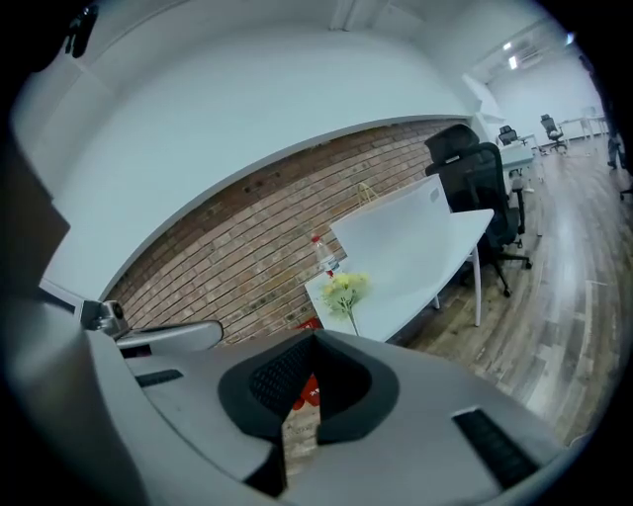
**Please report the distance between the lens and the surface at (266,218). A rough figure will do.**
Depth: 77 centimeters.

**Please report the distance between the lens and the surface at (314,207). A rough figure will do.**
Depth: 82 centimeters.

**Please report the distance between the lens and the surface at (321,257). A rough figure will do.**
Depth: 56 centimeters.

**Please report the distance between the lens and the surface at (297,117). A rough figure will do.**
Depth: 63 centimeters.

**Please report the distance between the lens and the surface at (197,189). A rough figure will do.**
Depth: 56 centimeters.

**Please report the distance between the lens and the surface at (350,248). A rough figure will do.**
Depth: 52 centimeters.

